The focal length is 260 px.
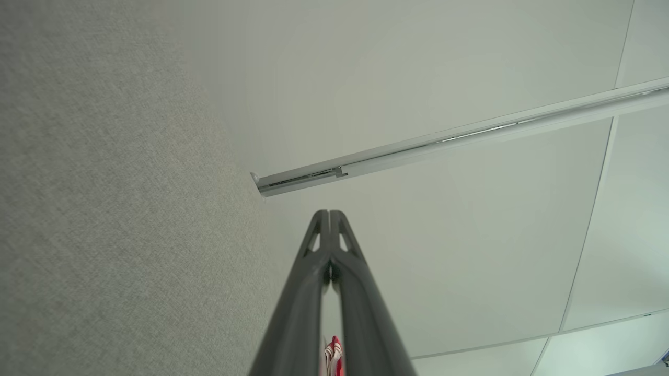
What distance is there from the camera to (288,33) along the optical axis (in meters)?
0.576

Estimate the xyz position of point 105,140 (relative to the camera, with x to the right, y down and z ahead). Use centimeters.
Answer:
(-15.7, -4.1, 17.0)

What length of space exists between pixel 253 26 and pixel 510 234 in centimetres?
97.7

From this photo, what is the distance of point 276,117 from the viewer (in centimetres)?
66.7

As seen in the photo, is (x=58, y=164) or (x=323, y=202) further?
(x=323, y=202)

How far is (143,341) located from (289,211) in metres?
0.645

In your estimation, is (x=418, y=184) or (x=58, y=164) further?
(x=418, y=184)

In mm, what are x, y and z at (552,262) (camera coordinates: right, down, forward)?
(810, 234, 923)

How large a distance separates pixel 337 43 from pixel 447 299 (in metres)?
0.968

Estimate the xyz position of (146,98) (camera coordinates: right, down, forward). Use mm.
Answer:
(-165, -89, 220)

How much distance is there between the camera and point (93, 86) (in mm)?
170

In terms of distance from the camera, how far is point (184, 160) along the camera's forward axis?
0.820 ft

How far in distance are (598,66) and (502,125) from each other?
0.877 feet

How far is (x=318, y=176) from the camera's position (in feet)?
2.494

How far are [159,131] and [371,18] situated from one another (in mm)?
539

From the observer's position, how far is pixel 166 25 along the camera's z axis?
0.956 feet

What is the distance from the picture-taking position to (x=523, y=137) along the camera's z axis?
699 mm

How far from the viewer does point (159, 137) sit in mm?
223

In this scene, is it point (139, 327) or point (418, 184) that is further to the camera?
point (418, 184)

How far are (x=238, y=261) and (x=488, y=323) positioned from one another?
1199 millimetres

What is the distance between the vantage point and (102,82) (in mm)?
179

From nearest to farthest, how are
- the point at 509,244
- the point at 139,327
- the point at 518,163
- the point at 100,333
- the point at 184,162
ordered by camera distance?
the point at 100,333 < the point at 139,327 < the point at 184,162 < the point at 518,163 < the point at 509,244

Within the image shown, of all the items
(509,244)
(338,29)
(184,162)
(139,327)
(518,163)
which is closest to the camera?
(139,327)
